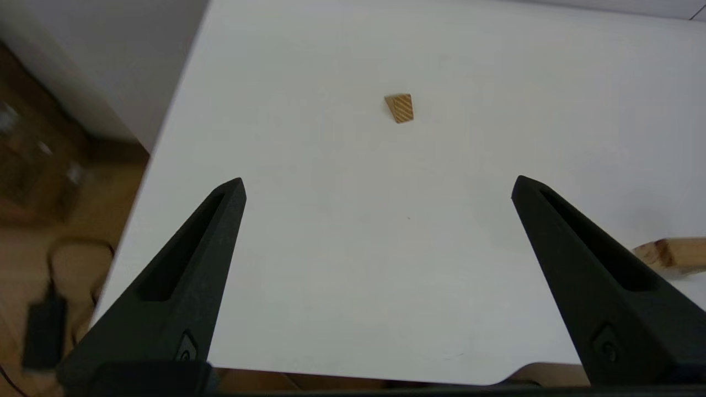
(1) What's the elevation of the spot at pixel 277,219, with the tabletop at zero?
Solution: 0.0 cm
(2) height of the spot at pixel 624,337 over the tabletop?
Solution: 30.6 cm
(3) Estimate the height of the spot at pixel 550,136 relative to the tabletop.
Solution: 0.0 cm
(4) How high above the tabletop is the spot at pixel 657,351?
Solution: 31.4 cm
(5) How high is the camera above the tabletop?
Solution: 37.9 cm
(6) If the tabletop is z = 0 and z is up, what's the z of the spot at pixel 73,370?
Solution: 31.0 cm
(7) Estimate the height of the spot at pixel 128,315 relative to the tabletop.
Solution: 30.4 cm
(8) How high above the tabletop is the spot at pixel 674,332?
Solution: 31.4 cm
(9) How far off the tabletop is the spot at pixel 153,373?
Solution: 31.2 cm
